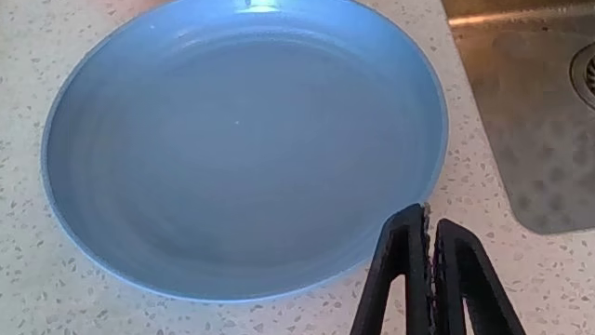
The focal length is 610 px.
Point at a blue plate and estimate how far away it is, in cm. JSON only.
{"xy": [246, 134], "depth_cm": 32.0}
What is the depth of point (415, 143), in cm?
30.6
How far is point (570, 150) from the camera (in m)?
0.594
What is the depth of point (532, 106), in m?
0.621
